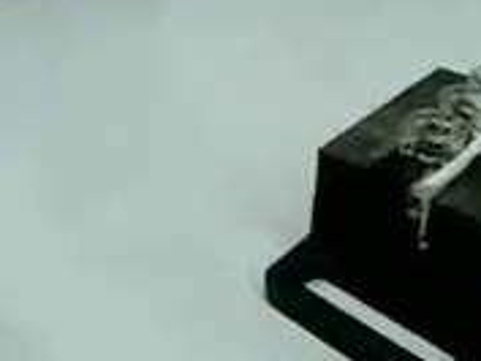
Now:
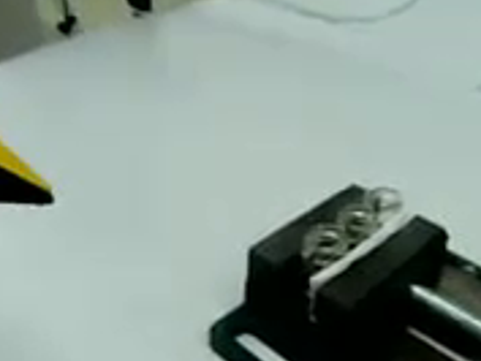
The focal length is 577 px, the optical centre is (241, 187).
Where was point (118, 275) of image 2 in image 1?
[125, 213]
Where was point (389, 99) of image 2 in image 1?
[436, 0]
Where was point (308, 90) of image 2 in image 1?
out of view
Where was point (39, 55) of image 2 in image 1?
out of view
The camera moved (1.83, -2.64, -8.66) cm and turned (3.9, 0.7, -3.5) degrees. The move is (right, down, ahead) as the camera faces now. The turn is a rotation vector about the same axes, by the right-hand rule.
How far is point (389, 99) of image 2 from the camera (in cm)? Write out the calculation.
Match in image 1: (436, 0)
Lens distortion: too large to triangulate
Depth by eye ≈ 50.6 cm
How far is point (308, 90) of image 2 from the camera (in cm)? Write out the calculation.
Match in image 1: out of view, so can't triangulate
Depth by eye ≈ 52.1 cm
